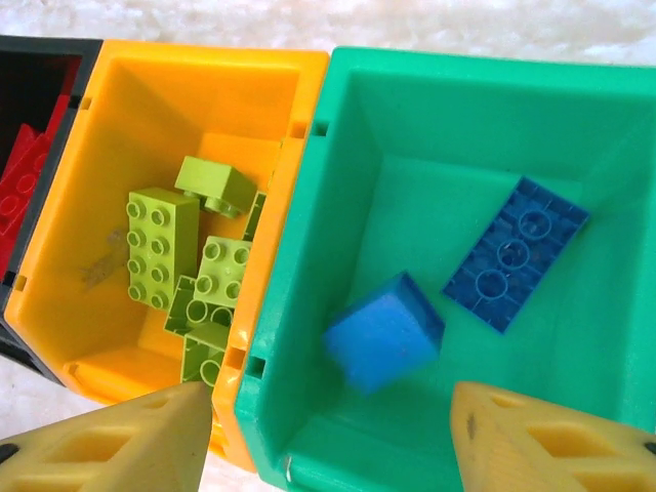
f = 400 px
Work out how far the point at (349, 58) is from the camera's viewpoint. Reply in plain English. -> Close to 6.0 inches.
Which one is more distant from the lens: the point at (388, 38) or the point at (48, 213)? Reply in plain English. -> Looks like the point at (388, 38).
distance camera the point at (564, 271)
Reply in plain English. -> The depth is 7.2 inches.
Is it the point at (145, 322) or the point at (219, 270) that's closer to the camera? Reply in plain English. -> It's the point at (219, 270).
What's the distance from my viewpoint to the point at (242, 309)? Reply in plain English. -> Roughly 5.8 inches.
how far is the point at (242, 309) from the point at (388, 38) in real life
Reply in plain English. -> Straight line: 7.4 inches.
